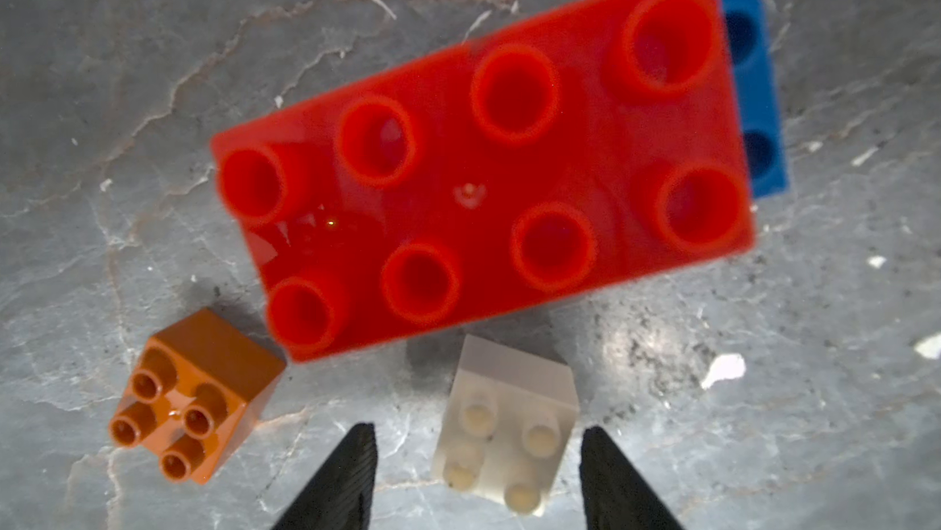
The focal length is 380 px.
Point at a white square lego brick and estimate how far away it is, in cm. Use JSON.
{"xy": [509, 426], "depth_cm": 9.5}
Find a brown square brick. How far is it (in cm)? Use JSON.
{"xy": [193, 398], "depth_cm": 10.3}
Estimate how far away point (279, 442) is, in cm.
12.2
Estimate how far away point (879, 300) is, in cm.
9.8
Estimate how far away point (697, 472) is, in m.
0.112
